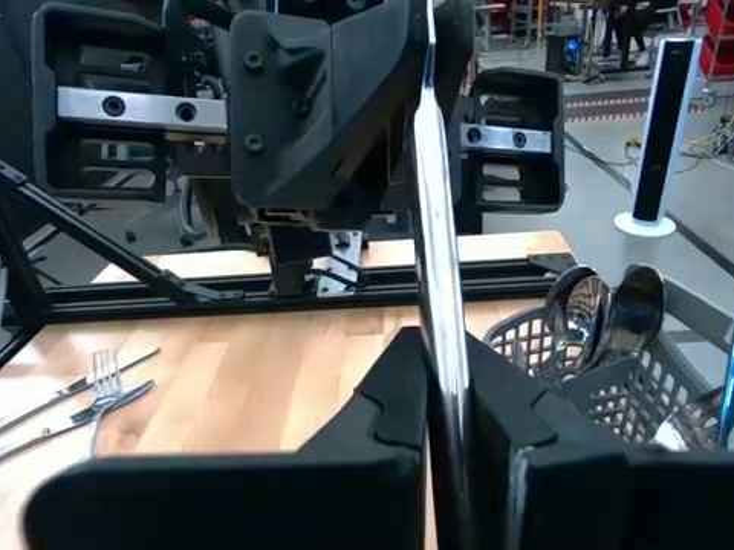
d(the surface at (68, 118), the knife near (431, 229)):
0.125m
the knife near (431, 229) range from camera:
0.091m
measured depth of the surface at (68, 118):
0.153m
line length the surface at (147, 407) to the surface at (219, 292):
0.197m
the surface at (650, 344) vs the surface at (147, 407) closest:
the surface at (650, 344)
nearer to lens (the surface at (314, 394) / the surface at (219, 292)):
the surface at (314, 394)
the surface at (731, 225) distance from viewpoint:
2.484m
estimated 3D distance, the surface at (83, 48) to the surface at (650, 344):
0.318m
